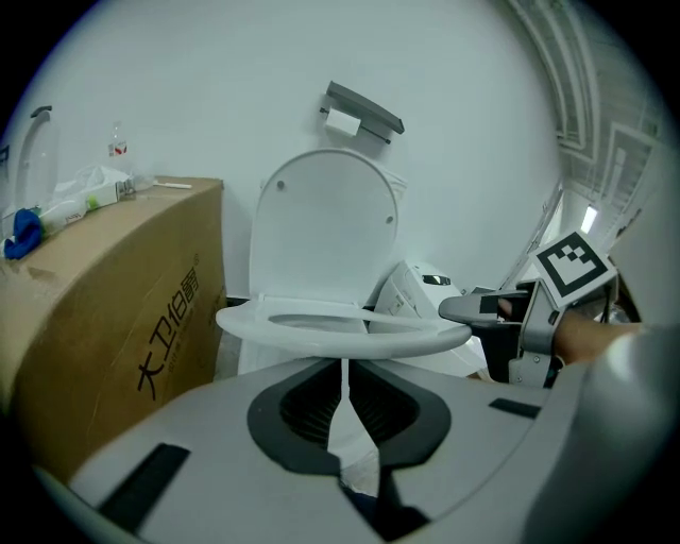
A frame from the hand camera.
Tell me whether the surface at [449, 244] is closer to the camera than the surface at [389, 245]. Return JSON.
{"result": false}
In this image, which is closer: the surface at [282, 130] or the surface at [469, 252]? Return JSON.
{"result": "surface at [282, 130]"}
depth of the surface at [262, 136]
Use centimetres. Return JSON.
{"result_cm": 41.3}
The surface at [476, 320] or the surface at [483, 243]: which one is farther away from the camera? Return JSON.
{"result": "surface at [483, 243]"}
